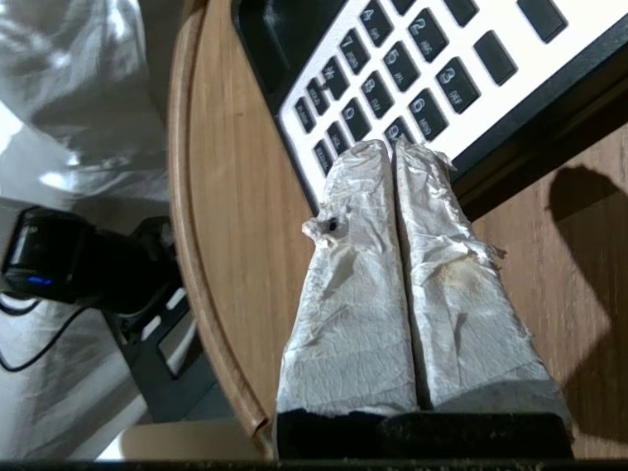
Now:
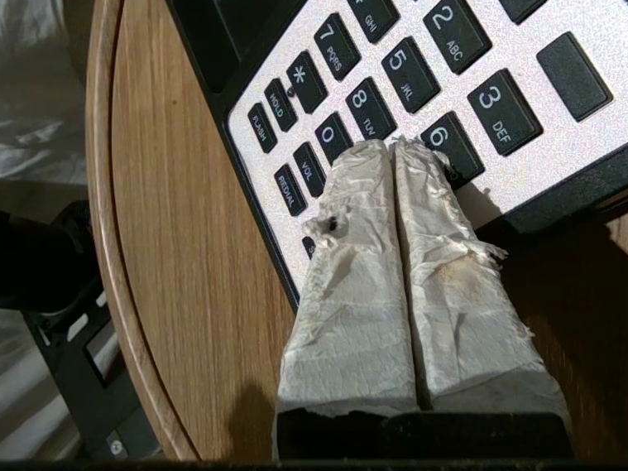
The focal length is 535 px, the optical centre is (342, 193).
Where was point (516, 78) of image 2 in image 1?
[463, 61]
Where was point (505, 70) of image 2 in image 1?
[456, 57]
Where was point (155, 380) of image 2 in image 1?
[223, 343]
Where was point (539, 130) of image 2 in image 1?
[478, 94]
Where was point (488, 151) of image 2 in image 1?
[449, 112]
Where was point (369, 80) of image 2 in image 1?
[375, 72]
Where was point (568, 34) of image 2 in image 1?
[490, 31]
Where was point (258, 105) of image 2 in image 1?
[302, 98]
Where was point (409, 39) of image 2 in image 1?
[399, 42]
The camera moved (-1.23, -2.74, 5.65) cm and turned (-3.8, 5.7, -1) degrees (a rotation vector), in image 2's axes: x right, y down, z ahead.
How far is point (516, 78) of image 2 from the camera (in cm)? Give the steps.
Same point in image 1: (463, 61)
Lens distortion: small
With the camera's turn undone = (463, 61) rotated by (3.8, -5.7, 1) degrees = (412, 27)
Shift in x = 412 - 516 = -104 px
Pixels from centre = 412 - 342 = 70 px
Depth = (focal length * move right - pixels from centre * move ahead) / shift = (535 * (-1.23) - 70 * 5.65) / (-104) = (-658.05 - 395.5) / (-104) = -1053.55 / (-104) = 10.1 cm
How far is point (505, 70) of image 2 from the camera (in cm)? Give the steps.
Same point in image 1: (456, 57)
Lens distortion: small
With the camera's turn undone = (456, 57) rotated by (3.8, -5.7, 1) degrees = (406, 23)
Shift in x = 406 - 505 = -99 px
Pixels from centre = 406 - 342 = 64 px
Depth = (focal length * move right - pixels from centre * move ahead) / shift = (535 * (-1.23) - 64 * 5.65) / (-99) = (-658.05 - 361.6) / (-99) = -1019.65 / (-99) = 10.3 cm
